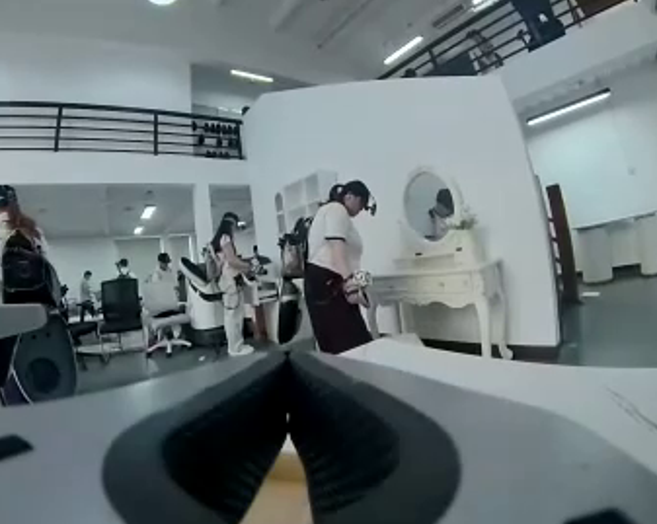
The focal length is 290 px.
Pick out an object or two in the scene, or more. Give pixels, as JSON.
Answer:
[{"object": "tan container", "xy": [271, 505]}]

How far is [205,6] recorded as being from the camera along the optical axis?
4.09 metres

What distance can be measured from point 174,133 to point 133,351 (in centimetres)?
323.9

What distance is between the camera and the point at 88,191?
3508 millimetres

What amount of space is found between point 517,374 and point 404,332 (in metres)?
2.20

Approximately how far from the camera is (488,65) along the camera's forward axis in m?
3.14

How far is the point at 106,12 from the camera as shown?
9.809ft

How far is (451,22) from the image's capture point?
4.97 meters

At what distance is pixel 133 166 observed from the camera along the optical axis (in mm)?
3415

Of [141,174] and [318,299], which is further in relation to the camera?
[141,174]

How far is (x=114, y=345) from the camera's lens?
3142 mm

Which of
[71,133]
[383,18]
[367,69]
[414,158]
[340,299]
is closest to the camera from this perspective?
[340,299]

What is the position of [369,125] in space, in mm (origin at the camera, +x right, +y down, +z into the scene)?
(420, -1300, 2644)

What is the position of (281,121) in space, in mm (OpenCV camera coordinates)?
(-617, -1909, 3674)

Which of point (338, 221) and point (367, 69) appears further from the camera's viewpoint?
point (367, 69)

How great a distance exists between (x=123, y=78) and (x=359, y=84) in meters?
3.76

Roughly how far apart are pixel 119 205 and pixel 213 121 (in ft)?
7.40

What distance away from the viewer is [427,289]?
6.658 ft
